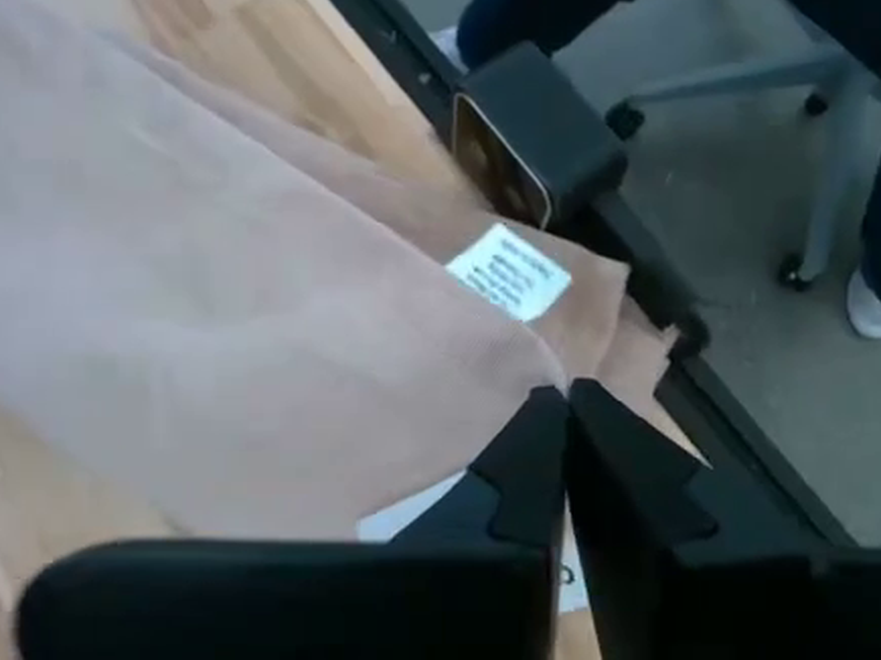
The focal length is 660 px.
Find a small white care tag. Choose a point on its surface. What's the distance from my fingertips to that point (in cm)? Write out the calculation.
Where the fingertips would meet: pixel (572, 416), depth ≈ 11.0 cm
Small white care tag: pixel (503, 268), depth ≈ 20.3 cm
Forward = object depth - fingertip depth = 20.3 - 11.0 = 9.3 cm
Right of the fingertips ≈ -1.3 cm
Down from the fingertips ≈ -3.0 cm
Straight-line distance = sqrt(forward^2 + right^2 + down^2) = sqrt(9.3^2 + (-1.3)^2 + (-3.0)^2) = 9.9 cm
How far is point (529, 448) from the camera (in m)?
0.078
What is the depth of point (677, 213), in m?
1.073
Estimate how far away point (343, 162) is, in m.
0.219
